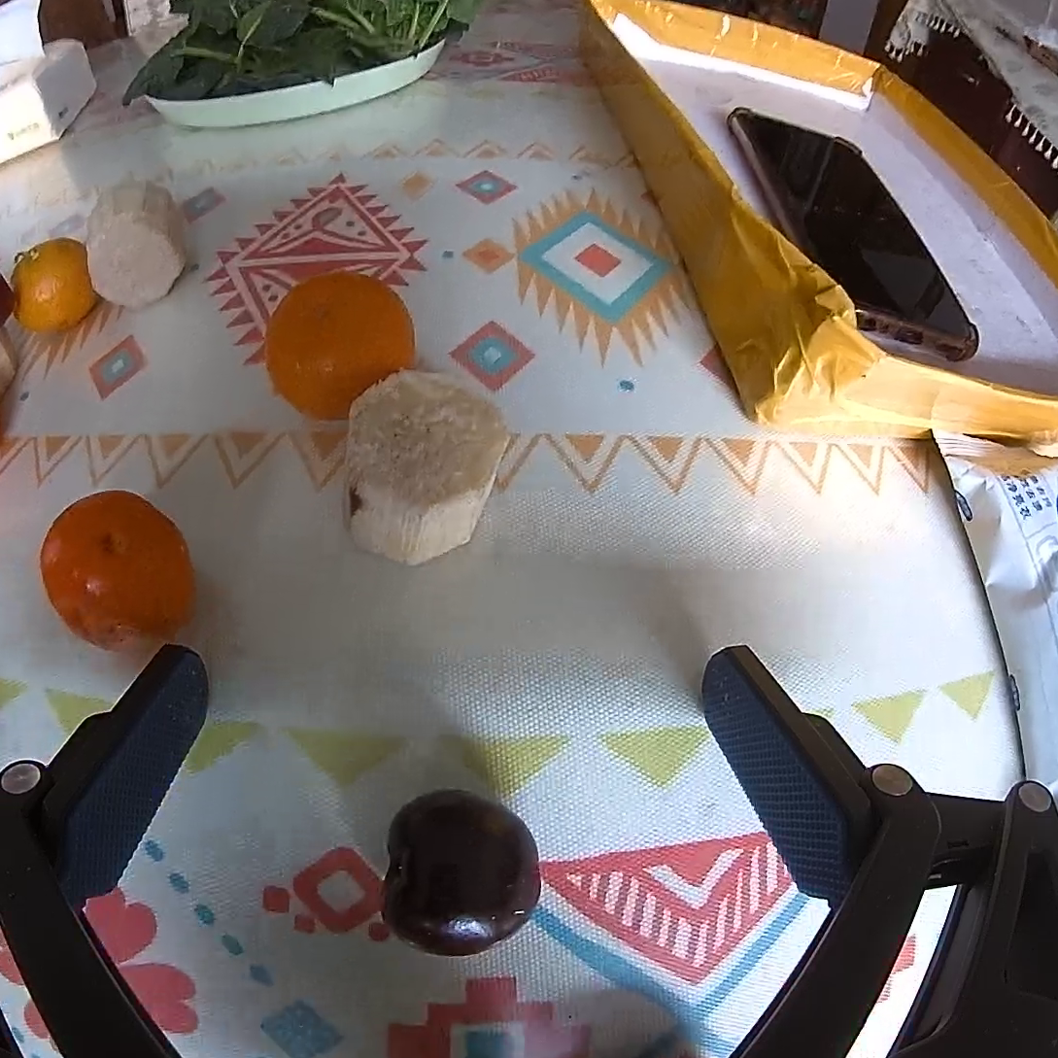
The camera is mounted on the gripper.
Query: Could the gripper sweep through the whole left half of the photo and hit the phone @ (x=852, y=226)?
A: no B: yes
Result: A
Query: Suppose another picture is butted against this photo's right edge. Is the yellow tray @ (x=784, y=314) nearer that shared border than the opposite edge?
A: no B: yes
Result: B
Query: If a robot asked for the item further left, in the camera's view, chose wrongly, which did it take, the phone @ (x=852, y=226) or the dark plum @ (x=460, y=872)?
A: the phone B: the dark plum
Result: A
Query: If you spun the picture half a turn, which of the phone @ (x=852, y=226) or the dark plum @ (x=460, y=872) would sit lower in the frame?
A: the dark plum B: the phone
Result: B
Query: On a centred gripper, which side is a bumper pad against the yellow tray @ (x=784, y=314) least needed, left or right?
A: right B: left
Result: B
Query: By the rule that equal-sized things look smaller with distance, which of two equal-sized objects at these positions would seem largest, the phone @ (x=852, y=226) or the pale sugarcane chunk @ (x=420, y=464)?
A: the pale sugarcane chunk B: the phone
Result: A
